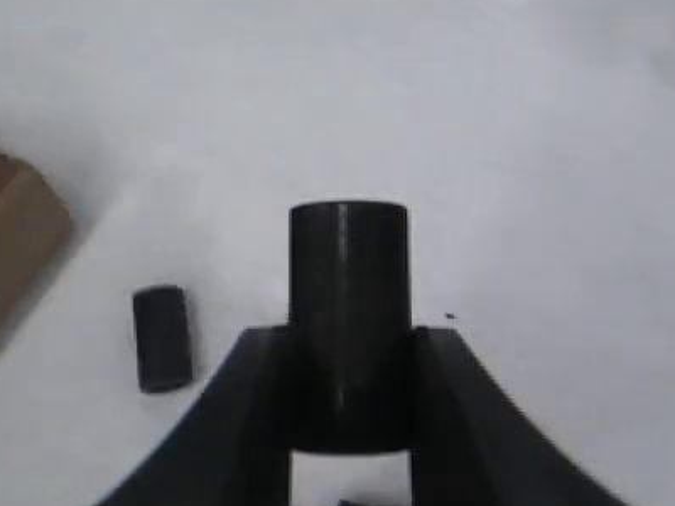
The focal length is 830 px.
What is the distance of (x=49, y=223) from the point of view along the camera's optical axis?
28.2cm

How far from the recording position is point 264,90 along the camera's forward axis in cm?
32.8

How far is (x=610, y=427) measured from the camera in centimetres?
29.3

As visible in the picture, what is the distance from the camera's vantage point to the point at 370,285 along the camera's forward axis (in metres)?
0.112

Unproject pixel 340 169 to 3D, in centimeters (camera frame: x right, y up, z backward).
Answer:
(0.1, 3.2, -31.9)

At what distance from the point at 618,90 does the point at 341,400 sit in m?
0.267

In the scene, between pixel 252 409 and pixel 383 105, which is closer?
pixel 252 409

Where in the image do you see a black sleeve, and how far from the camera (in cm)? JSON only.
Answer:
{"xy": [348, 280], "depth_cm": 11.2}

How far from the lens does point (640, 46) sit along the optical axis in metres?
0.343

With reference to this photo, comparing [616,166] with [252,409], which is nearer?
[252,409]

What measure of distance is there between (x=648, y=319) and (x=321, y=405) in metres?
0.226

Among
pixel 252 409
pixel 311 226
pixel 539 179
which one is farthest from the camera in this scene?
pixel 539 179

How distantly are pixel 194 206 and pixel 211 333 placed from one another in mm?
48

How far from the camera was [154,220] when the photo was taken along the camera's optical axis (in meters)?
0.308

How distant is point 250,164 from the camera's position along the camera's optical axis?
31.7cm

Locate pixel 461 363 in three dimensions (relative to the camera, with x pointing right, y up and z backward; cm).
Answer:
(1.5, -1.3, -10.4)

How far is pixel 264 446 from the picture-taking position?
9.2 centimetres
